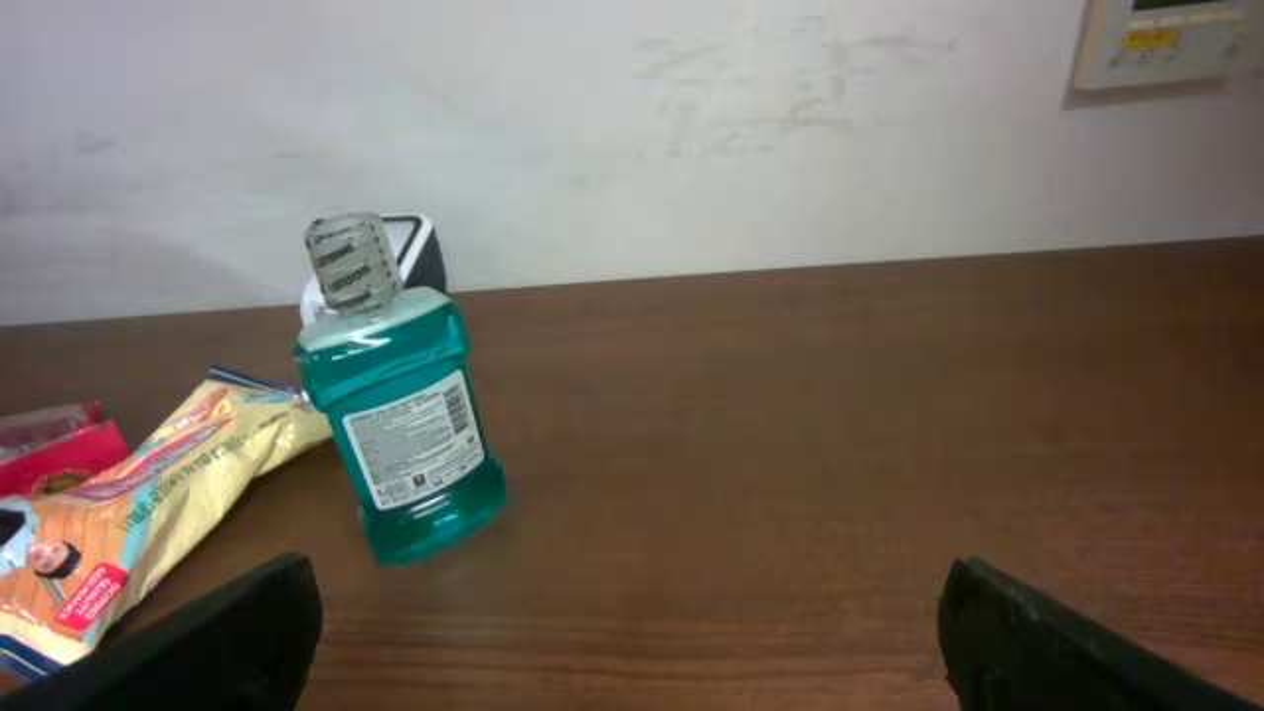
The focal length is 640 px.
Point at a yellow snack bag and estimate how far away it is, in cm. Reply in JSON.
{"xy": [93, 540], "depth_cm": 30.7}
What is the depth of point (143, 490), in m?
0.332
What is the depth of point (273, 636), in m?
0.083
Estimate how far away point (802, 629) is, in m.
0.277
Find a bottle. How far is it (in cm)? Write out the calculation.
Location: (380, 354)
Endpoints: (319, 408), (467, 352)
Apparent size = sqrt((467 - 319)^2 + (408 - 352)^2) = 158 px
Physical size: about 6.9 cm
Distance from the camera = focal length * physical size / apparent size = 640 * 6.9 / 158 = 27.9 cm
